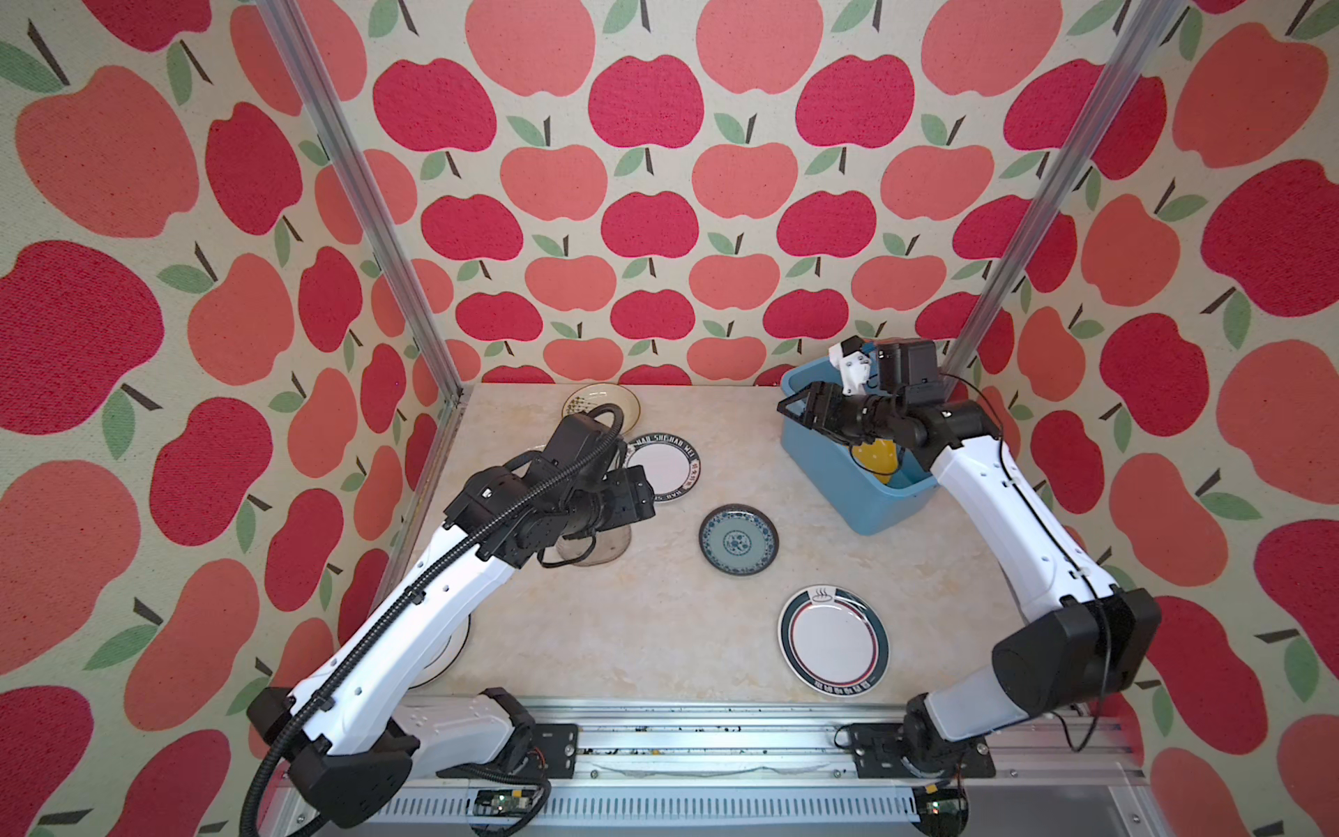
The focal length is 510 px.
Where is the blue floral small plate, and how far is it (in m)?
(736, 540), 0.976 m
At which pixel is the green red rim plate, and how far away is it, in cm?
(834, 640), 85.9 cm
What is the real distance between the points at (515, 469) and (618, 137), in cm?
64.7
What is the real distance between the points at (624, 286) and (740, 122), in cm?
36.8
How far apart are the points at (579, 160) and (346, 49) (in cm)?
35.7
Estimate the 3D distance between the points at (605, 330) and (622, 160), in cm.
36.3
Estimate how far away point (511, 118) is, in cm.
83.4
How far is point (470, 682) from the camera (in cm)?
82.1
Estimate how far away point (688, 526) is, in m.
1.002
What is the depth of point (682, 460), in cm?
109.6
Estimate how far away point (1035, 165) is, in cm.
87.8
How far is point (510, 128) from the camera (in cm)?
84.5
